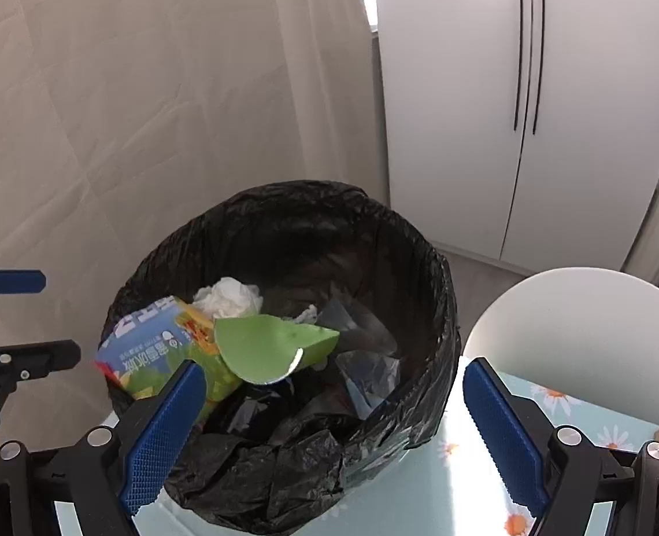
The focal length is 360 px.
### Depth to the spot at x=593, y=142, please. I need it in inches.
Roughly 31.9 inches

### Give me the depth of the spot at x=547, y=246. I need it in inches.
Roughly 45.5 inches

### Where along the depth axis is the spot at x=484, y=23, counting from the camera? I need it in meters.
Roughly 0.777 meters

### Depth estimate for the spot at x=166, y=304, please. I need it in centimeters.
Roughly 23.9 centimeters

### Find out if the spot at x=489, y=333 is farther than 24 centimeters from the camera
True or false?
True

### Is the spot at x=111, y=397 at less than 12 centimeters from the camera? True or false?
False

